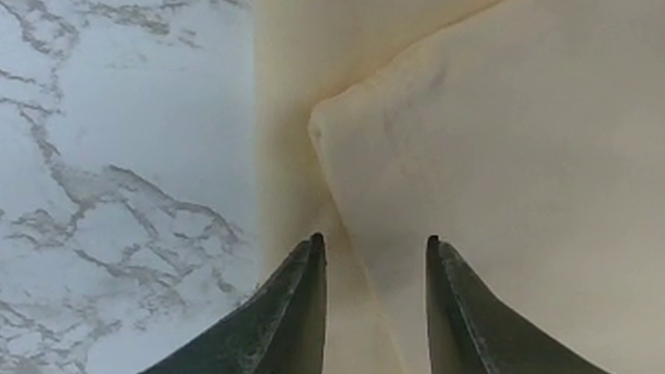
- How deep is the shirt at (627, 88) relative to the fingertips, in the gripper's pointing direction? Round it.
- 0.03 m.
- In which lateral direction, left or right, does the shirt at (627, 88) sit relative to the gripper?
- Right.
